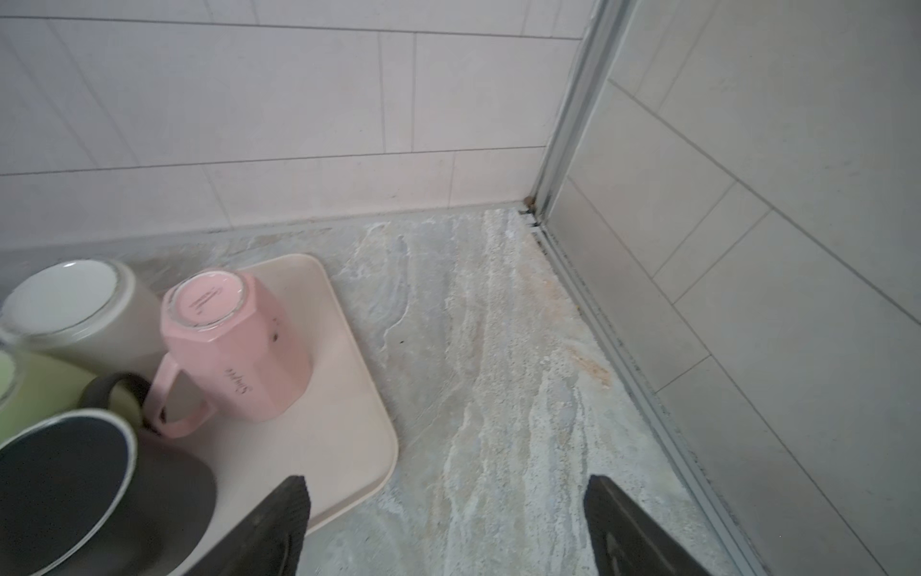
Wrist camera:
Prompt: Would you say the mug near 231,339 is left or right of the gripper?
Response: Left.

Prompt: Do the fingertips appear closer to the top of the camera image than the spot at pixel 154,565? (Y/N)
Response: Y.

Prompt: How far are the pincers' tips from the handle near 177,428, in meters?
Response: Around 0.272 meters.

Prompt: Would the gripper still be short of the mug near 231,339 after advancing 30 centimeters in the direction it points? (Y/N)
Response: N.

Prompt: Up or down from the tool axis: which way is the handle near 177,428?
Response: Down.

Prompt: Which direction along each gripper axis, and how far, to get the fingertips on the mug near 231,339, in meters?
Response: 0.147 meters to the left, 0.029 meters down, 0.123 meters forward.

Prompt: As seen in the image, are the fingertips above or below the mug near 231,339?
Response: Below.

